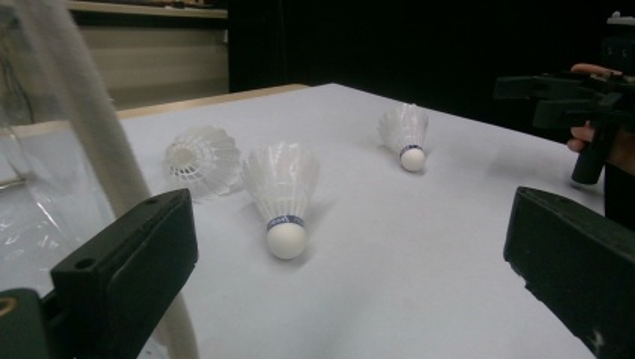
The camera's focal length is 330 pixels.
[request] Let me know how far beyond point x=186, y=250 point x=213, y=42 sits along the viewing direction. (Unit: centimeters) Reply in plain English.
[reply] Estimated 129.2 cm.
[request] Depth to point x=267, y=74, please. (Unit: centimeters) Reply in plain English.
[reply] It's about 131.3 cm away.
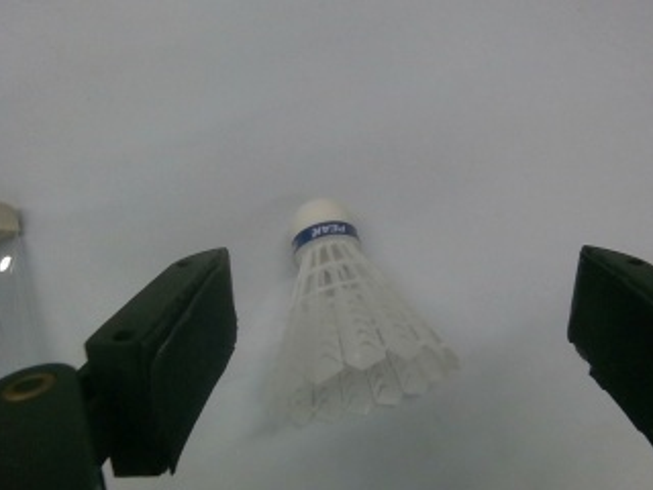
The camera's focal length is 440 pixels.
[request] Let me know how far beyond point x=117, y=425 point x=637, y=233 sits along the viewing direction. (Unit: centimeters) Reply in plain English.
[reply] Estimated 13.4 cm.
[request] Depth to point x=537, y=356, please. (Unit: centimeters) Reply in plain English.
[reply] It's about 18.1 cm away.
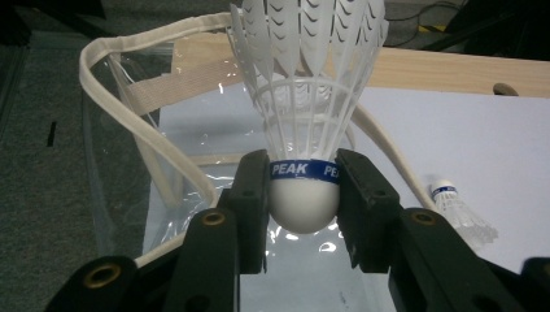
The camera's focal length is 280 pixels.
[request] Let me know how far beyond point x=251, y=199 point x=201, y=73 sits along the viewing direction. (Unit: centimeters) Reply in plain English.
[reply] Estimated 18.9 cm.
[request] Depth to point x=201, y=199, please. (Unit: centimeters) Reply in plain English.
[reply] It's about 29.5 cm away.
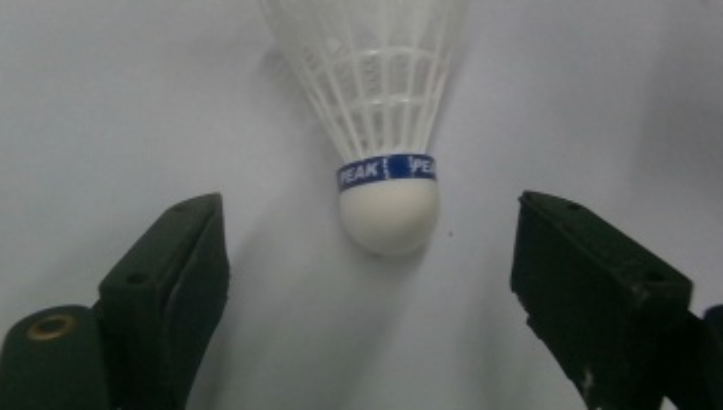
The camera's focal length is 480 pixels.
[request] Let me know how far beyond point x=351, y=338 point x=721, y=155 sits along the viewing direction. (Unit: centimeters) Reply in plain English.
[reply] Estimated 7.1 cm.
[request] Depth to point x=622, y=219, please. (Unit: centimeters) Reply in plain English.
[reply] It's about 16.4 cm away.
